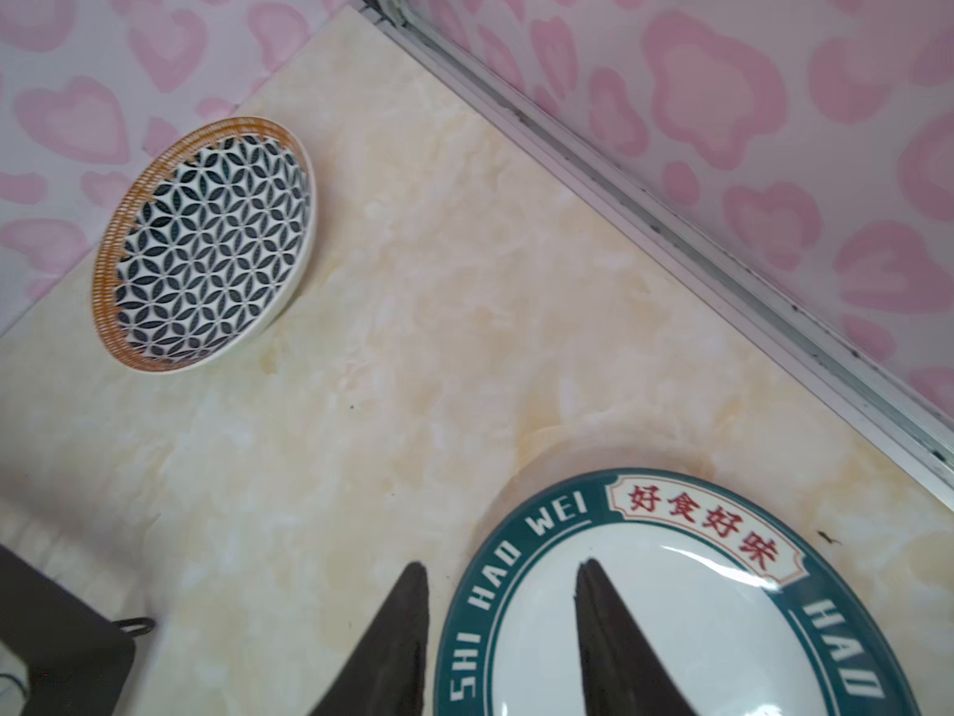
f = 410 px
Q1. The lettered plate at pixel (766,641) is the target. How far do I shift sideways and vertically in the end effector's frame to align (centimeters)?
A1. Right by 12.4 cm, down by 10.7 cm.

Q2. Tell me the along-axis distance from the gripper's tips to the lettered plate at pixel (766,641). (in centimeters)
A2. About 5.1 cm.

